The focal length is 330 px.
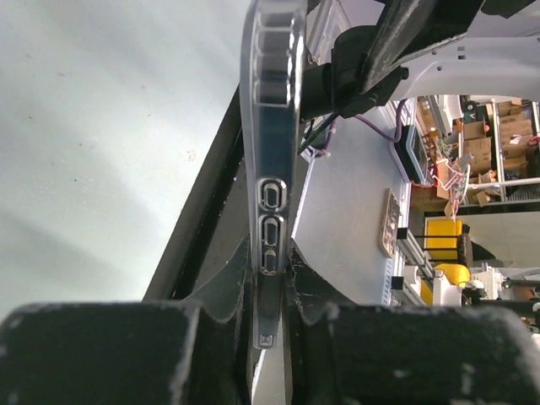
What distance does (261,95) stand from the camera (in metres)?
0.061

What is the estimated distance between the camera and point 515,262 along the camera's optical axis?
12.458ft

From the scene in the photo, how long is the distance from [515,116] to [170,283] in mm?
4942

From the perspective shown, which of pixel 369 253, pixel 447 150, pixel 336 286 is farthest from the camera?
pixel 447 150

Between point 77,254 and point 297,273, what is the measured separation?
195mm

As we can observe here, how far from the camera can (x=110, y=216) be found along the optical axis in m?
0.251

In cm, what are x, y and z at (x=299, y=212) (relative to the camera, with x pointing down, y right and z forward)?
(1.0, 3.6, 45.2)

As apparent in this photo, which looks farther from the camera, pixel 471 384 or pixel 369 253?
pixel 369 253

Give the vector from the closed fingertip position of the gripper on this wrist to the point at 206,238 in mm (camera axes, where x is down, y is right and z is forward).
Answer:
(15, -64, 174)

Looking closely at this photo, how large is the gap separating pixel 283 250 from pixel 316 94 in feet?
1.165

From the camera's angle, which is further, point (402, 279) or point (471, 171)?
point (471, 171)

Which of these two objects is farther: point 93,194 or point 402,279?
point 402,279

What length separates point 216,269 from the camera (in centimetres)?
32.7

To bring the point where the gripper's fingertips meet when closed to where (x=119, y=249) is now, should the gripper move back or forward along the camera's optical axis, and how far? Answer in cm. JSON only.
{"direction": "forward", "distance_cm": 10.5}

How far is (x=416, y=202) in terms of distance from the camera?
4.029 meters

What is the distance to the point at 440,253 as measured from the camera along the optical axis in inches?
120.37

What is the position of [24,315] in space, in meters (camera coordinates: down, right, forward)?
(0.011, -0.026, 0.034)

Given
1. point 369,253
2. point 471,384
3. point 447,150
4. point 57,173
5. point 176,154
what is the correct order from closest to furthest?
point 471,384 < point 57,173 < point 176,154 < point 369,253 < point 447,150

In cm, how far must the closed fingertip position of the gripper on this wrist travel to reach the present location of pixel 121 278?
16.0

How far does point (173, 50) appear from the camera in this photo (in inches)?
12.27

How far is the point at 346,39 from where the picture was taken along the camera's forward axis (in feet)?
1.215

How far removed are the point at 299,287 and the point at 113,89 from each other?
0.808 feet

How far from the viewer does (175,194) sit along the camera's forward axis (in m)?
0.299

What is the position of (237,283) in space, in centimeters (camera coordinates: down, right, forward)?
(2.2, -1.0, 9.2)

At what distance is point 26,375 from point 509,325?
0.047 metres

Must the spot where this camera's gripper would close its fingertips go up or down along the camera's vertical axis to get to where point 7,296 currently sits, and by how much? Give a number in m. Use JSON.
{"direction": "down", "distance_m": 0.037}

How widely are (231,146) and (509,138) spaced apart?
468.4 cm
